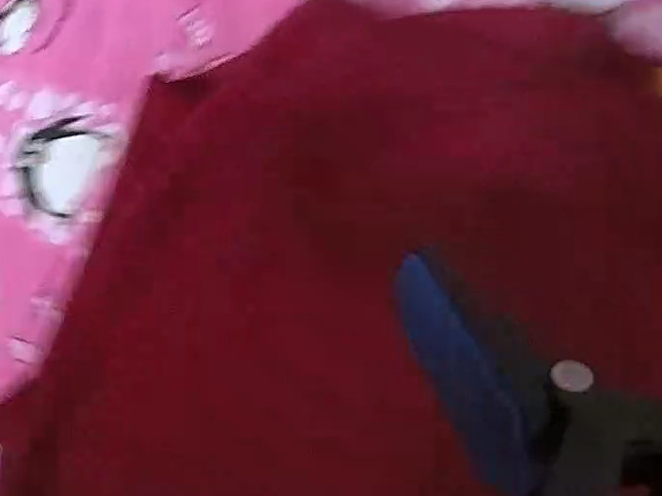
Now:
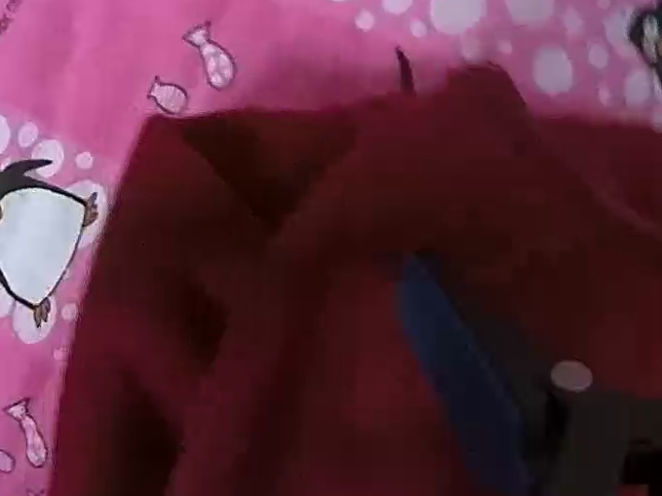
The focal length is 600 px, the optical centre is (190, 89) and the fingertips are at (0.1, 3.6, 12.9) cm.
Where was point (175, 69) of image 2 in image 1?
[171, 41]
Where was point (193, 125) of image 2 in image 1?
[178, 76]
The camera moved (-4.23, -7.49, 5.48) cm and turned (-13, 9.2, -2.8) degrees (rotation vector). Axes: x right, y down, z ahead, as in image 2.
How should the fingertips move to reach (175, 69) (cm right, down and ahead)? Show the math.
Match in image 1: (171, 41)
Lens distortion: small
With the camera's turn undone = (171, 41) rotated by (13, -9.2, 2.8) degrees = (76, -107)
Shift in y = -107 - 69 = -176 px
Pixels from centre = -107 - 89 = -196 px
Depth = (focal length * move down - pixels from centre * move ahead) / shift = (600 * (-7.49) - (-196) * 5.48) / (-176) = (-4494 - (-1074.08)) / (-176) = -3419.92 / (-176) = 19.4 cm
Right of the camera = (x - centre x) * depth / focal length = (175 - 190) * 19.4 / 600 = -0.5 cm
Down from the camera = (y - centre y) * depth / focal length = (69 - 89) * 19.4 / 600 = -0.6 cm
From the fingertips = (right, down, depth) - fingertips = (-0.5, -0.6, 19.4) - (0.1, 3.6, 12.9) = (-0.6, -4.2, 6.5) cm
Between the fingers? no
